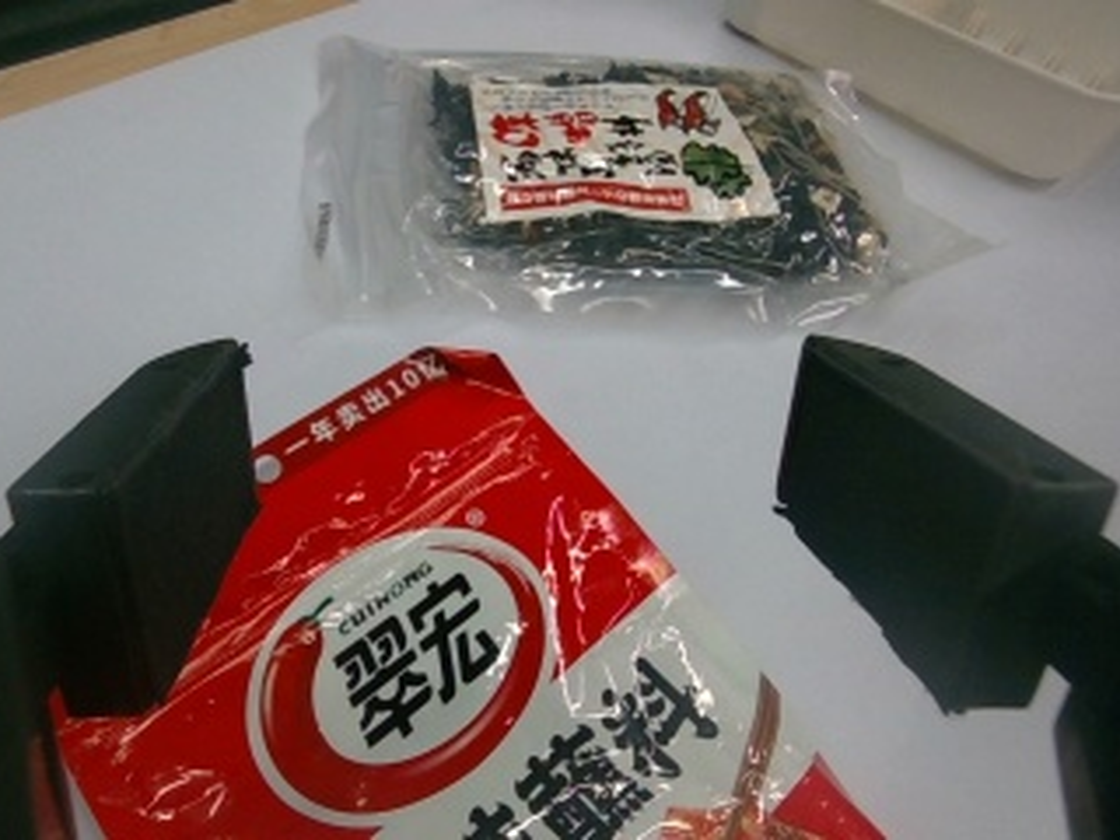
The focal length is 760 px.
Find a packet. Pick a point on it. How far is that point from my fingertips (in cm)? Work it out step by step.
Where the fingertips would meet: pixel (501, 387), depth ≈ 10.8 cm
Packet: pixel (579, 183), depth ≈ 31.1 cm
Forward = object depth - fingertip depth = 31.1 - 10.8 = 20.3 cm
Right of the fingertips ≈ 4.1 cm
Down from the fingertips ≈ -9.3 cm
Distance = sqrt(forward^2 + right^2 + down^2) = sqrt(20.3^2 + 4.1^2 + (-9.3)^2) = 22.7 cm
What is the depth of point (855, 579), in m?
0.09
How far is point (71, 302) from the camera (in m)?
0.28
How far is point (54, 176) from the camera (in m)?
0.32
